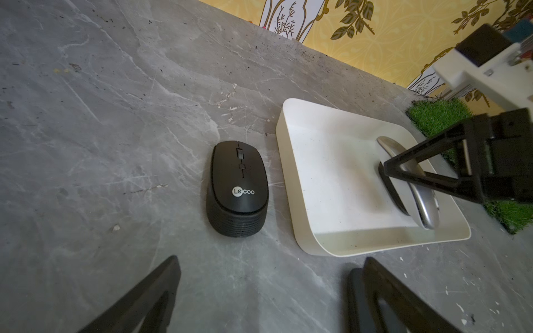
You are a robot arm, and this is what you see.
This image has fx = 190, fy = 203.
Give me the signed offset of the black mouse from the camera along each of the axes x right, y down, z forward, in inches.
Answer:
(-1.0, 0.9, 6.6)
